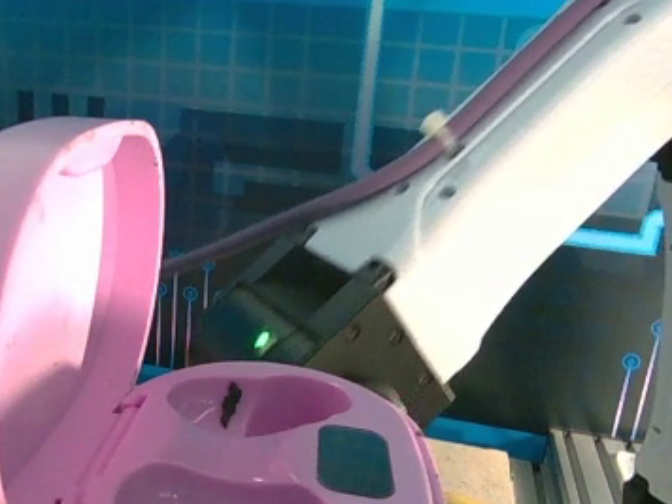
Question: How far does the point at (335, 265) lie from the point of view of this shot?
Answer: 10.1 inches

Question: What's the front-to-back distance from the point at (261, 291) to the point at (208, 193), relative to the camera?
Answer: 20.6 inches

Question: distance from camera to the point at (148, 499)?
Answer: 2.9 inches

